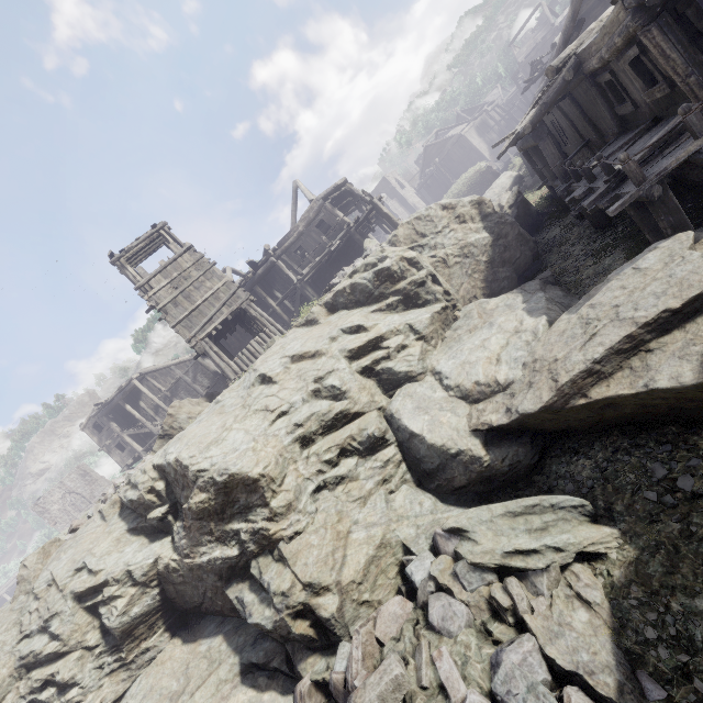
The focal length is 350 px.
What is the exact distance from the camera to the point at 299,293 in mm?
23406

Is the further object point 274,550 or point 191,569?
point 191,569

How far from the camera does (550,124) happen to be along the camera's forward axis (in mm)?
19281

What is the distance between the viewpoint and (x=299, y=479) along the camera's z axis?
8445mm

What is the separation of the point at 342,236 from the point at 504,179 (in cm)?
1995

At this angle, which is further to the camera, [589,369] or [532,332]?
[532,332]

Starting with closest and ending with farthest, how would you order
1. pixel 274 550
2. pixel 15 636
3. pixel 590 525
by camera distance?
pixel 590 525 → pixel 274 550 → pixel 15 636

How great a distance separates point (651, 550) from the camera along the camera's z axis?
5160 millimetres

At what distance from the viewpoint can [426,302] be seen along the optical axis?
12.7m

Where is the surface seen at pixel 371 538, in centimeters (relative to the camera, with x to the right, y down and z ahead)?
(44, 408, 766)

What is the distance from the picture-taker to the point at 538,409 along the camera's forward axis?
21.5 feet

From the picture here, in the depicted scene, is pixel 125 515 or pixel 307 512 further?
pixel 125 515

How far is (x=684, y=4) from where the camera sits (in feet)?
25.7

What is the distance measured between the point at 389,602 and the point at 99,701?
7971mm

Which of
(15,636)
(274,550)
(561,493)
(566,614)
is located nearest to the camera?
(566,614)

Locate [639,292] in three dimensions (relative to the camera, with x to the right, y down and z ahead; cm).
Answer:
(526, -107, 641)

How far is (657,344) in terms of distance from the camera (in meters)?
5.64

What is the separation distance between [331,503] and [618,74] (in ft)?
48.4

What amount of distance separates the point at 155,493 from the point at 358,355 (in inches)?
264

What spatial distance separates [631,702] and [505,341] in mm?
6867

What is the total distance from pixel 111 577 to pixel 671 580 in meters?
11.5

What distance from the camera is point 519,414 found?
6.96m

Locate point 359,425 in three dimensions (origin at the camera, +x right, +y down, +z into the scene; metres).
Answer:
(0.22, 1.96, 9.30)
